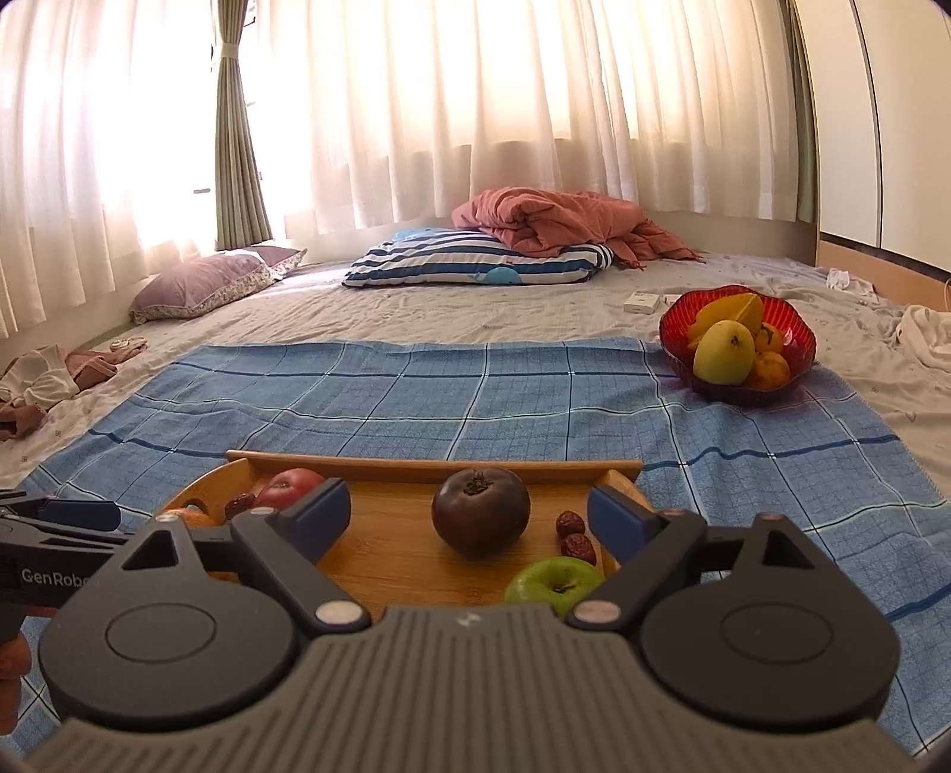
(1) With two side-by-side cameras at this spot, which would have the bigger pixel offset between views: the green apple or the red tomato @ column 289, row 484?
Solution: the green apple
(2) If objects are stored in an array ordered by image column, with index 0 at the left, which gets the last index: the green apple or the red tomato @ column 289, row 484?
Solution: the green apple
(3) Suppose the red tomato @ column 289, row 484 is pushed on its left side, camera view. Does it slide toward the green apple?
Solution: yes
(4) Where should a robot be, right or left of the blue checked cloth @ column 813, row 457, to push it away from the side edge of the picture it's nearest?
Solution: right
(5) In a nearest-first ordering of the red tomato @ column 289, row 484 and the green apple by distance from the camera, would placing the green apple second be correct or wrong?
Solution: wrong
